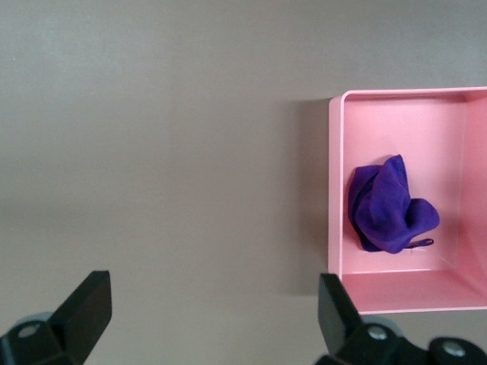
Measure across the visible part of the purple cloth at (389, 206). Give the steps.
Real size ~ 13.1 cm
Endpoints: (377, 165), (403, 248)
Apparent size = sqrt((403 - 377)**2 + (248 - 165)**2) = 87 px
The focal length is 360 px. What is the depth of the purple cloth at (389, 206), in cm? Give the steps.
Distance = focal length * real size / apparent size = 360 * 13.1 / 87 = 54.2 cm
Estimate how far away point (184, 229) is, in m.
0.593
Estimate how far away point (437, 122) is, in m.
0.567
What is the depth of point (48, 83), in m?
0.555
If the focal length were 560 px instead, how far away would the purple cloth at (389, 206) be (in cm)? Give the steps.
Distance = focal length * real size / apparent size = 560 * 13.1 / 87 = 84.3 cm
